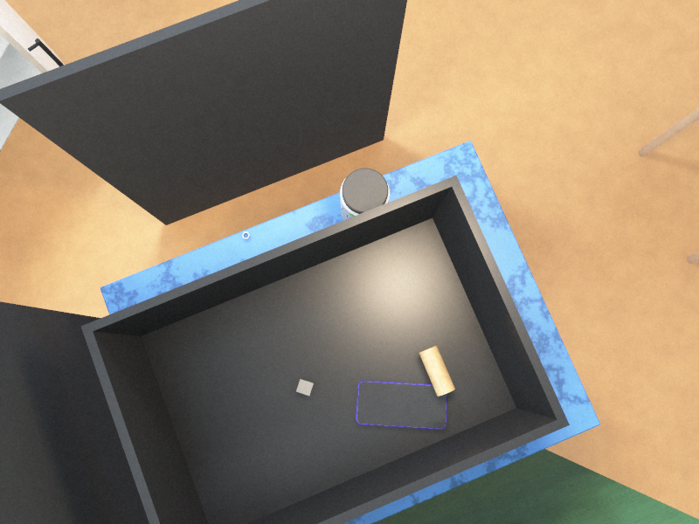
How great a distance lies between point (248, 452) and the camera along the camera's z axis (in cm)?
110.0

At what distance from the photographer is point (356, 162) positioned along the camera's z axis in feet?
6.77

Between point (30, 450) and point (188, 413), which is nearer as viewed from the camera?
point (30, 450)

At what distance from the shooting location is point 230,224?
6.665 ft

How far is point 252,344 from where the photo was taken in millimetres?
1128

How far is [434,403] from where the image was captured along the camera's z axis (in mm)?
1106

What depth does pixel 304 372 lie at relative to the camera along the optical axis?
112.1 centimetres

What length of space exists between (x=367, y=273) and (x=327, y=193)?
93.9 centimetres

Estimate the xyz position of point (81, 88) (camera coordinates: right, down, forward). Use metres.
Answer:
(-0.474, -0.307, 1.110)

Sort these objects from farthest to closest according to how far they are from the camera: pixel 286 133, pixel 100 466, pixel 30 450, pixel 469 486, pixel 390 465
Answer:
pixel 286 133, pixel 469 486, pixel 100 466, pixel 390 465, pixel 30 450

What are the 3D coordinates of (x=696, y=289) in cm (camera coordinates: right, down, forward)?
(111.1, 8.8, 200.7)

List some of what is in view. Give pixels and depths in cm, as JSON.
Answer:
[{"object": "phone", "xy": [400, 405], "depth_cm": 110.5}, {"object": "cylinder", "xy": [437, 370], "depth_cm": 108.2}]

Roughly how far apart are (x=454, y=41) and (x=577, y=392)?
1.41m

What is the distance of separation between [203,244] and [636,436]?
1483mm

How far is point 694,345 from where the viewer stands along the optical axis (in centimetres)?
198.0

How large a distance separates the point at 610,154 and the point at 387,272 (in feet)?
4.18

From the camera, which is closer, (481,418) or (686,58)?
(481,418)

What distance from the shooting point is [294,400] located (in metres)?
1.11
